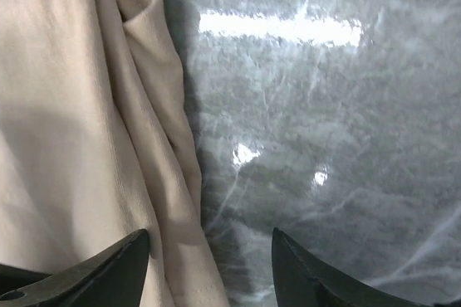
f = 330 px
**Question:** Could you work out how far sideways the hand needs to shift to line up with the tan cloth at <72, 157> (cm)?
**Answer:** 7.0 to the left

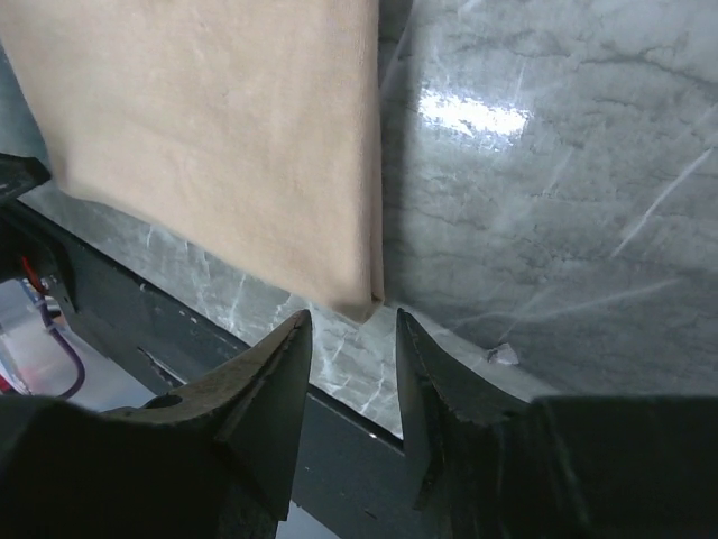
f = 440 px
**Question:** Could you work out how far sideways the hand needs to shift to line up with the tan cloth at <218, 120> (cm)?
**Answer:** 4.9 to the left

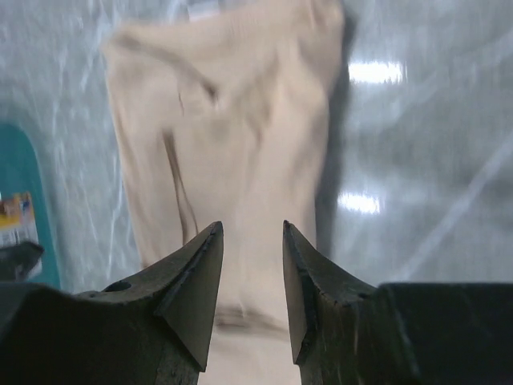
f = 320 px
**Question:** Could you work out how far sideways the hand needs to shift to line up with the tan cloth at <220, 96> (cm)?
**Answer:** 3.0 to the left

